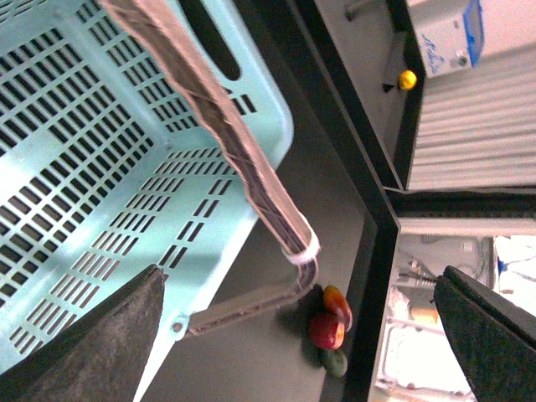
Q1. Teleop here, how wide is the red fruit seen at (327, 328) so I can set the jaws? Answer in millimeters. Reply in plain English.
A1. The breadth of the red fruit seen at (327, 328) is about 77 millimeters.

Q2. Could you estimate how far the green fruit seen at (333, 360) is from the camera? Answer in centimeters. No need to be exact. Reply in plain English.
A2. Relative to the camera, the green fruit seen at (333, 360) sits at a depth of 77 centimeters.

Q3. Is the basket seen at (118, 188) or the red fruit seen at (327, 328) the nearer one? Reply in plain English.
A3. Depth-wise, of the basket seen at (118, 188) and the red fruit seen at (327, 328), the nearer is the basket.

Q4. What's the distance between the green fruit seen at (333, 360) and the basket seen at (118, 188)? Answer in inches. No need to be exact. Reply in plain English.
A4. Measured in 3D, the distance from the green fruit seen at (333, 360) to the basket seen at (118, 188) is 25 inches.

